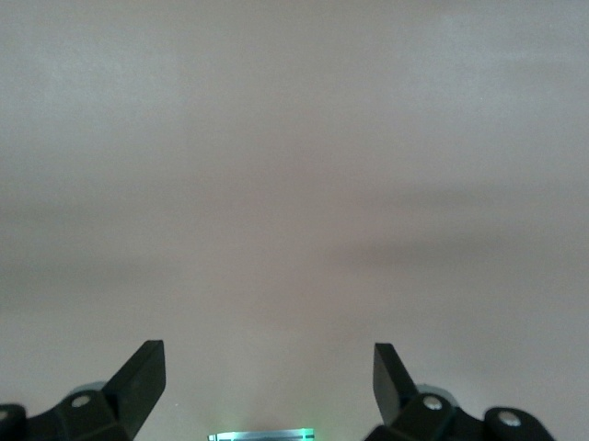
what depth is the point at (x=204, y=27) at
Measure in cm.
46.7 cm.
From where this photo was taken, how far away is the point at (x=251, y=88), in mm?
491 mm.
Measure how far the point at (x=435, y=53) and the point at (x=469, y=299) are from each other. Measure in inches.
15.4 in.
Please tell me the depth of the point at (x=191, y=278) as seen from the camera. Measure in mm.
563 mm.
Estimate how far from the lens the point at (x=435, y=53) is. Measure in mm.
490 mm.
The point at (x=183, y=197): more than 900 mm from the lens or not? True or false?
False.
